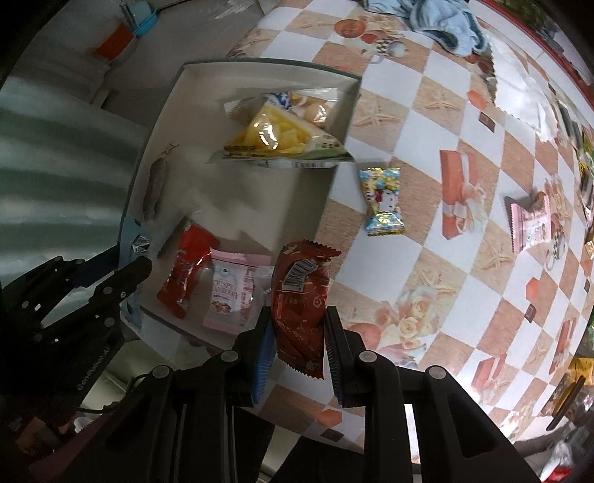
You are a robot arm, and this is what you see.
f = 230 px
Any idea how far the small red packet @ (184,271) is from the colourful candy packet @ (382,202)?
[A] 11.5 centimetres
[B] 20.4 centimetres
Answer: B
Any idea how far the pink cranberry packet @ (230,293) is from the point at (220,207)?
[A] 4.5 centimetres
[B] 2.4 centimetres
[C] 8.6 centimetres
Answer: C
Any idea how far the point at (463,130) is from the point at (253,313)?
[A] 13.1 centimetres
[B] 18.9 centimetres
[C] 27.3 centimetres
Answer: C
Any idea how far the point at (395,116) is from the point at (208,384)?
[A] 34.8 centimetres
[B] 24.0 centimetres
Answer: B
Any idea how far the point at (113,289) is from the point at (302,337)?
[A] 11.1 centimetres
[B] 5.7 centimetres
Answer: A
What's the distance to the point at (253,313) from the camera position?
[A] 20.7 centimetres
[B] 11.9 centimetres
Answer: A
